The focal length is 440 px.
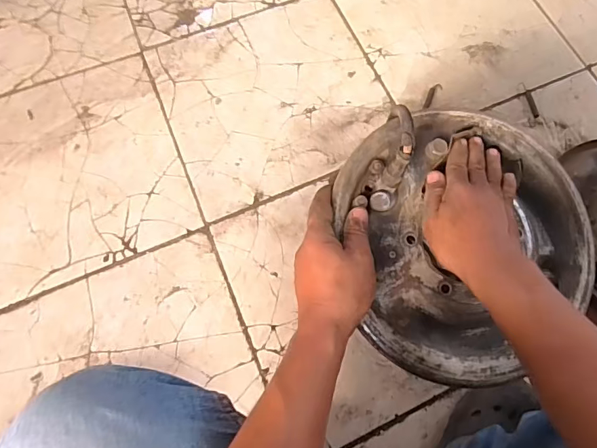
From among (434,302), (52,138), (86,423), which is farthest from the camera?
(52,138)

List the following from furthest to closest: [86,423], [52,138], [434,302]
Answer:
[52,138], [434,302], [86,423]

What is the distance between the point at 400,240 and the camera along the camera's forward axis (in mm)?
421

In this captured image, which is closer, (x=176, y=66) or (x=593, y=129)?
(x=593, y=129)

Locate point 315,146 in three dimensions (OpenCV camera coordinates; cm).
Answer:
(3.5, -14.3, 81.5)

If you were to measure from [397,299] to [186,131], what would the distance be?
58.9 cm

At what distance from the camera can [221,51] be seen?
2.950 ft

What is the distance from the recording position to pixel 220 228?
784 millimetres

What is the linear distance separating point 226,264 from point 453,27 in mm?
652

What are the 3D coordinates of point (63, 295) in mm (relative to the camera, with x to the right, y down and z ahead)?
(-371, 114, 781)

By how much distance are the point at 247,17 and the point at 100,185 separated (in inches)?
17.28

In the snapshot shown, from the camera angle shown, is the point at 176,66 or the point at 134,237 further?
the point at 176,66

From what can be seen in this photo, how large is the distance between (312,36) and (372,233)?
0.614 meters

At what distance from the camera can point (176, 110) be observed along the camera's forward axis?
871 mm

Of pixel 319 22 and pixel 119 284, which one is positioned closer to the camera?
pixel 119 284

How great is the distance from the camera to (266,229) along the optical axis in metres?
0.775

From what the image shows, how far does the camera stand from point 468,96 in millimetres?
811

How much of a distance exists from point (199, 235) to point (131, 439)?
0.486 metres

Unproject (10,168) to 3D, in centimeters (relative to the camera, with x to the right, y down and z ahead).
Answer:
(-49.7, -10.0, 85.4)

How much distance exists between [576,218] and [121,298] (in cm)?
67.3

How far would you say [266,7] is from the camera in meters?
0.920

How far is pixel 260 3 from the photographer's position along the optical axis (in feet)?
3.024

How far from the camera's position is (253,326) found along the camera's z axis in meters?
0.731
